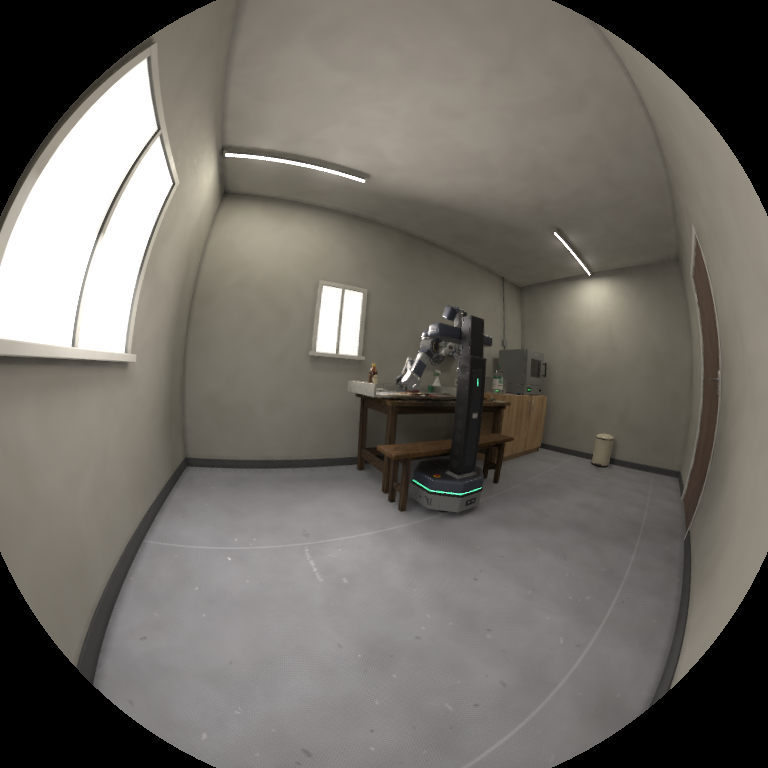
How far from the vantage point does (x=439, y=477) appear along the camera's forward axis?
1526 mm

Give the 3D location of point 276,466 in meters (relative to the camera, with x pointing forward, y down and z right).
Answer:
(2.020, 0.731, -0.953)

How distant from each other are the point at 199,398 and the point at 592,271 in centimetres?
474.8

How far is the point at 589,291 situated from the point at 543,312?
840 mm

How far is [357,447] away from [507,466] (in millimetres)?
1634

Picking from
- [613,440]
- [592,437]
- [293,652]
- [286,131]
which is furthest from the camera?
[592,437]

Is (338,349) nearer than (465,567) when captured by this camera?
No

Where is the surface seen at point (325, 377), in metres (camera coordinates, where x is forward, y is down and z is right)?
(2.213, -0.058, -0.522)

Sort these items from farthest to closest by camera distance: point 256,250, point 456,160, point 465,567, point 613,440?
point 613,440 > point 256,250 > point 456,160 > point 465,567

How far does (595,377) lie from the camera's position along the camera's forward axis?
8.175ft

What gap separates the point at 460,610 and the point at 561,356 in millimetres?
3453

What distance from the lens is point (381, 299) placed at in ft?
7.96

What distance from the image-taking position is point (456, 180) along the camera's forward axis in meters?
1.56

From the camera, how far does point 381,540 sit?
1.17 meters

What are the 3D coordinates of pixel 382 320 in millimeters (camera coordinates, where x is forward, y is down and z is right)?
(2446, -628, -15)

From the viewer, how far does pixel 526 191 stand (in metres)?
1.47

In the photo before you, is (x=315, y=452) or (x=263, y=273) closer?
(x=263, y=273)

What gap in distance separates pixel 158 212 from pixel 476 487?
243.5cm

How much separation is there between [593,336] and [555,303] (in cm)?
79.9

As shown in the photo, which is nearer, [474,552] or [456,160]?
[474,552]

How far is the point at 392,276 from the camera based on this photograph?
247.1 cm

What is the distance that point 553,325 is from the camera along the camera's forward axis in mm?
3077

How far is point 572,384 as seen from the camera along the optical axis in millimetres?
2806
